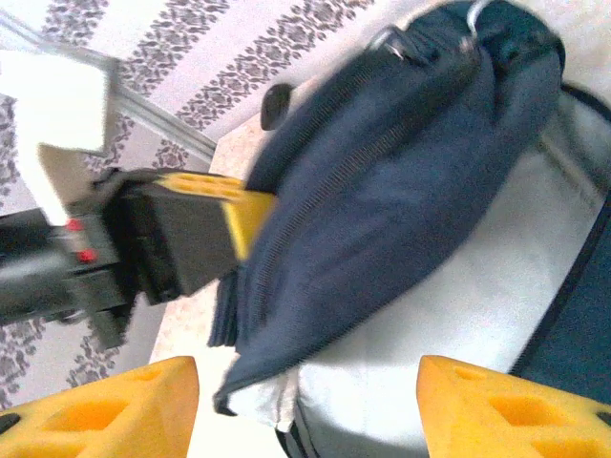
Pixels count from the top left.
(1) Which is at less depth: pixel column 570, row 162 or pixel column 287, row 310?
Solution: Pixel column 287, row 310.
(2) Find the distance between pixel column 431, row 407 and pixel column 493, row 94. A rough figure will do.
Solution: 0.17 metres.
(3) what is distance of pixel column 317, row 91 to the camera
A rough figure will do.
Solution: 0.18 metres.
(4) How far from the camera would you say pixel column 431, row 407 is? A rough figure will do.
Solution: 0.09 metres.
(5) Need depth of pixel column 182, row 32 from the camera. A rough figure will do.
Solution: 0.63 metres.
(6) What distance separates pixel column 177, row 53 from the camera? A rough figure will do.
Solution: 0.68 metres.
